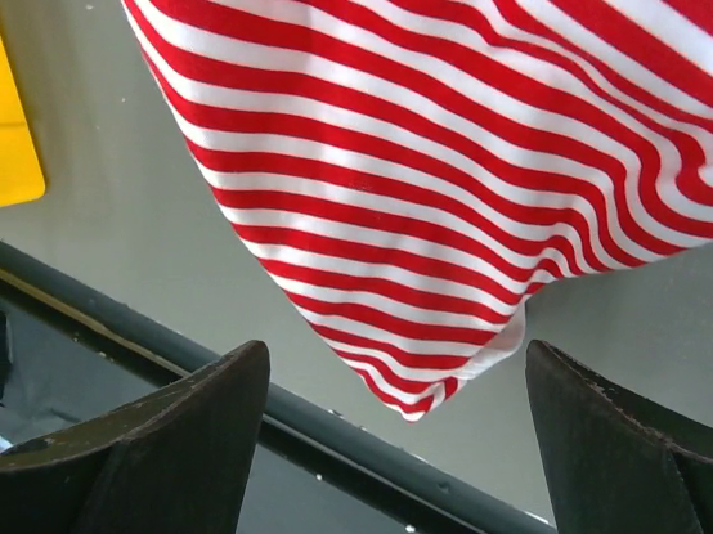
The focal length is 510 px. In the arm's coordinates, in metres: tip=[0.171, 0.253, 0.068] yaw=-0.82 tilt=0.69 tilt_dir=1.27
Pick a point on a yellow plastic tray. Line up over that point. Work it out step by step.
Yellow plastic tray: pixel (21, 182)
Going straight down, the gripper lands at: (452, 294)
Gap right in the image ≈ -0.222 m
Gap up in the image ≈ 0.036 m
Image right, in the arm's axes = (cos(yaw), sin(yaw)) = (cos(-0.82), sin(-0.82)) = (0.682, -0.731)
Image up, in the arm's axes = (-sin(yaw), cos(yaw)) = (0.731, 0.682)
Move = gap right · image right + gap up · image up = -0.222 · (0.682, -0.731) + 0.036 · (0.731, 0.682) = (-0.125, 0.187) m
Goal = tip + move = (0.171, 0.253) + (-0.125, 0.187) = (0.046, 0.440) m
Distance to move = √((-0.125)² + 0.187²) = 0.225 m
Lined up before moving (within 0.02 m)? 0.225 ≥ 0.02, so no
